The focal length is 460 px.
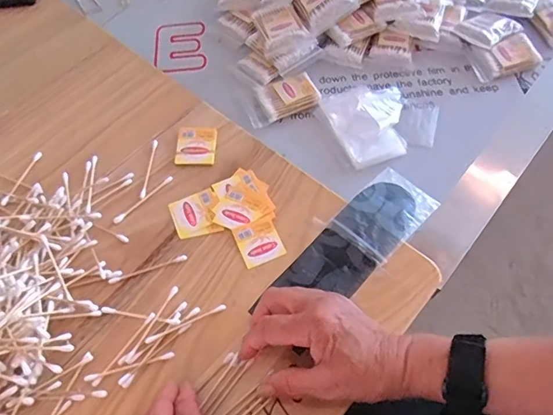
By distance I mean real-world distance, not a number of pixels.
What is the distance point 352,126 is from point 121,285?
0.319 meters

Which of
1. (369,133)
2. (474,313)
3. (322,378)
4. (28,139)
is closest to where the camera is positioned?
(322,378)

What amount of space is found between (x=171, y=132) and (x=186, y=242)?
0.435 feet

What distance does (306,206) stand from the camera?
0.456 m

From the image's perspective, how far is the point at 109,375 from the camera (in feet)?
1.226

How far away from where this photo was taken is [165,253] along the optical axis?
1.421 feet

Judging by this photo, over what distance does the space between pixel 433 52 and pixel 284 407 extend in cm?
48.7

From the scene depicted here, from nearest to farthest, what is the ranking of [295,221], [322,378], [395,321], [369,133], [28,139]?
[322,378] < [395,321] < [295,221] < [28,139] < [369,133]

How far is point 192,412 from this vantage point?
33.9cm

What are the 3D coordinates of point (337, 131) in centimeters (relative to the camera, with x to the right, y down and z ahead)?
(7.3, -9.1, 55.7)

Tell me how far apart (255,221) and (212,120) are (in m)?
0.134

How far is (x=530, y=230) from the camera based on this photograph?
40.05 inches

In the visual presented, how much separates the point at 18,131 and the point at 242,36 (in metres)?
0.301

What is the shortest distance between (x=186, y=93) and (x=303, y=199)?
0.624 ft

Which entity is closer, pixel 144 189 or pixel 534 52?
pixel 144 189

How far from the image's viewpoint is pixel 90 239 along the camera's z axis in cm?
43.3

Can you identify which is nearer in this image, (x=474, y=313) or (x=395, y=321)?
(x=395, y=321)

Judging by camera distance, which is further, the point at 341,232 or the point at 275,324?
the point at 341,232

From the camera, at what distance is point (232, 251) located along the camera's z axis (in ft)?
1.422

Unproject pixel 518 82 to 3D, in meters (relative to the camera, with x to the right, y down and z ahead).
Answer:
(0.316, -0.163, 0.603)

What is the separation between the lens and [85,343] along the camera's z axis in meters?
0.390

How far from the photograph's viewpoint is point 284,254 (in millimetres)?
432

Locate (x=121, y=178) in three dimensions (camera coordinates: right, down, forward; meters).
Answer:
(-0.158, -0.029, 0.471)
